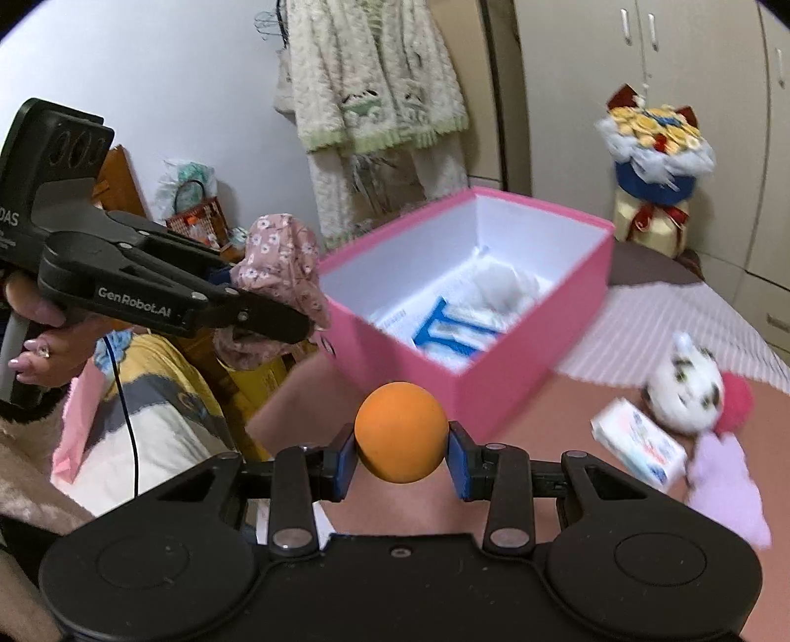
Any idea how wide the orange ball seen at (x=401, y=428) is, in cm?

3.3 centimeters

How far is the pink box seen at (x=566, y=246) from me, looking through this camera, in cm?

39.8 centimeters

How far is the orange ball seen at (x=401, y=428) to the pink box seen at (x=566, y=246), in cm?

37.3 centimeters

